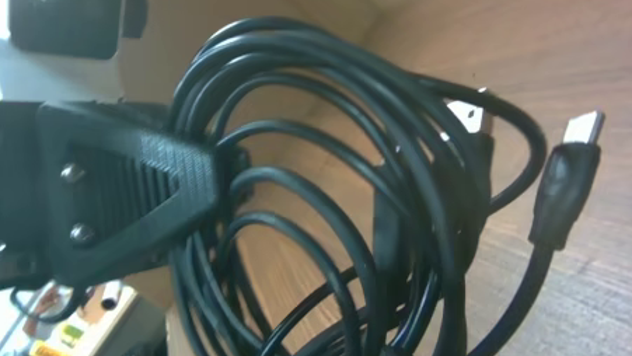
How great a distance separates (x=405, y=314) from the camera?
4.56 inches

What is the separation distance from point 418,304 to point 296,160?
72.5 centimetres

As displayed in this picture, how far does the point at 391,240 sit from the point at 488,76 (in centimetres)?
44.1

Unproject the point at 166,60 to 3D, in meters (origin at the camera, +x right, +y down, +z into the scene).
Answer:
(-0.289, -0.224, 0.858)

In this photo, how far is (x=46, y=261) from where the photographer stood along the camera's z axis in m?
0.154

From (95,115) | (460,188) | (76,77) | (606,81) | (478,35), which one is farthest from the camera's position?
(478,35)

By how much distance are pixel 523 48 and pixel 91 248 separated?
0.471 m

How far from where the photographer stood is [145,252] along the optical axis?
135 mm

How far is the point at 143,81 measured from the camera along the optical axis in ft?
2.788

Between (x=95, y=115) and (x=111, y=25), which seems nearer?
(x=95, y=115)

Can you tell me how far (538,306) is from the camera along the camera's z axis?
295 mm

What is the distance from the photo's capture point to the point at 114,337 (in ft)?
6.168

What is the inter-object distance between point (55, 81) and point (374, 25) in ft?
2.843

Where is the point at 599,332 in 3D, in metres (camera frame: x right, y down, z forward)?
(0.153, 0.085, 0.259)

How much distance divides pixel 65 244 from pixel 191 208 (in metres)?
0.058

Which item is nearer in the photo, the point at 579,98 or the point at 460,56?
the point at 579,98

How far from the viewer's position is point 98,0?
16.8 cm

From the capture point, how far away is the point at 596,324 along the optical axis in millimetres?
262

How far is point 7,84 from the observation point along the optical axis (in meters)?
0.155

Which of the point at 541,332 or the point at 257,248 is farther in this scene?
the point at 257,248

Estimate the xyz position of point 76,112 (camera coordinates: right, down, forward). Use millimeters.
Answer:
(-77, -21, 139)

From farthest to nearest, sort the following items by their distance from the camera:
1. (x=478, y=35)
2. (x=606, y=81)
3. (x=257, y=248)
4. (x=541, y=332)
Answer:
(x=257, y=248) > (x=478, y=35) > (x=606, y=81) > (x=541, y=332)
